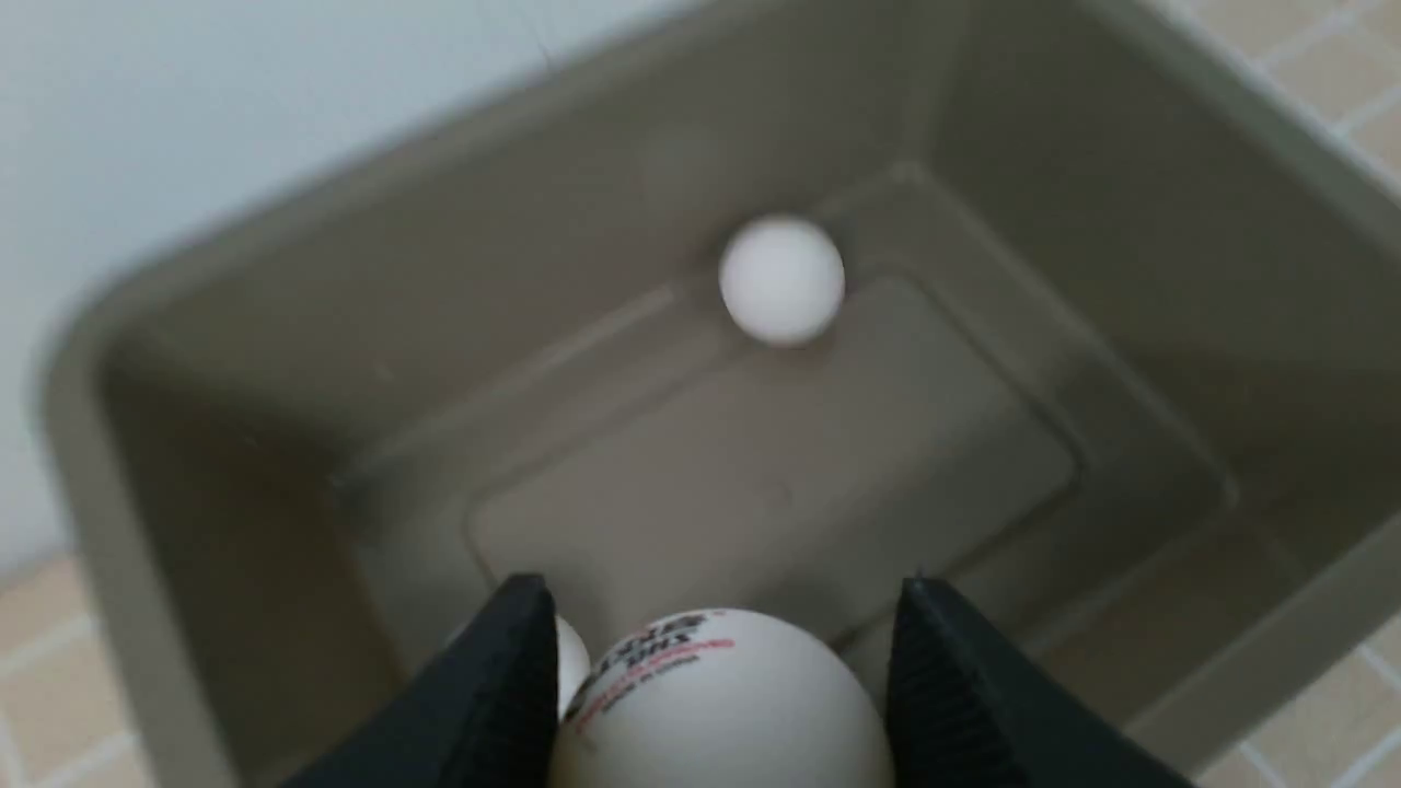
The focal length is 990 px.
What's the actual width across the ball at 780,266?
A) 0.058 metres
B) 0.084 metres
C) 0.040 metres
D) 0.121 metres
C) 0.040 metres

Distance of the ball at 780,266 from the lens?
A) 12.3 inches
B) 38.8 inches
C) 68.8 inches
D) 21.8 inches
A) 12.3 inches

